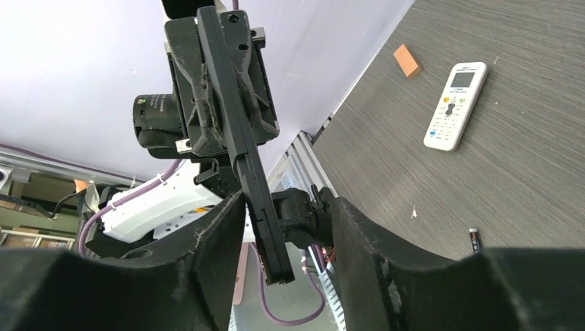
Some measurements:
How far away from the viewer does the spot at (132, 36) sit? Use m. Roughly 0.551 meters
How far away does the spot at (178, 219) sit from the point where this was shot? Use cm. Roughly 47.0 centimeters
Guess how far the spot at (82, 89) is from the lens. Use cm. Roughly 58.6 centimeters
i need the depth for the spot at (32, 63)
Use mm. Roughly 538 millimeters
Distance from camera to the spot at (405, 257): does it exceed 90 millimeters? No
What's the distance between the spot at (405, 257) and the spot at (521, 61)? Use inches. Roughly 17.6 inches
